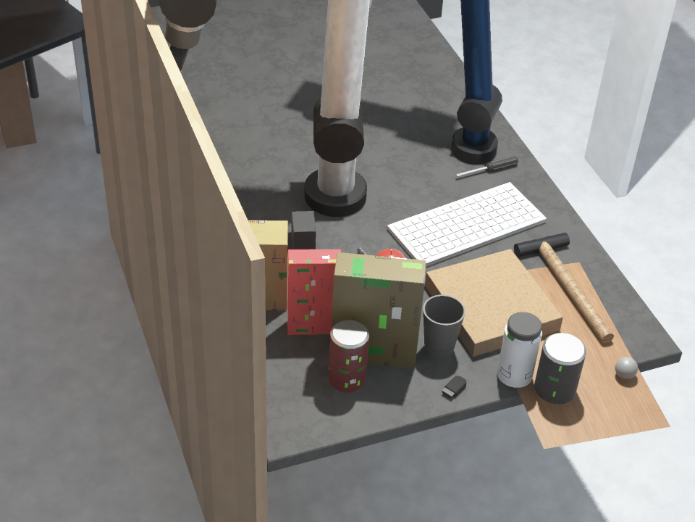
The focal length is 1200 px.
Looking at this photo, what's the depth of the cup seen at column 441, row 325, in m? 2.09 metres
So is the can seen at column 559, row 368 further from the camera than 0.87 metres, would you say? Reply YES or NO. YES
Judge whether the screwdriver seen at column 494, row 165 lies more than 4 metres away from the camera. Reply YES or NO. NO
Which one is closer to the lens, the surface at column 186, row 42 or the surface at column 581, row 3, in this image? the surface at column 186, row 42
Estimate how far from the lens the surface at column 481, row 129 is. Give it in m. 2.52 metres
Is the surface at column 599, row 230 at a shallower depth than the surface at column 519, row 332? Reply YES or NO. NO
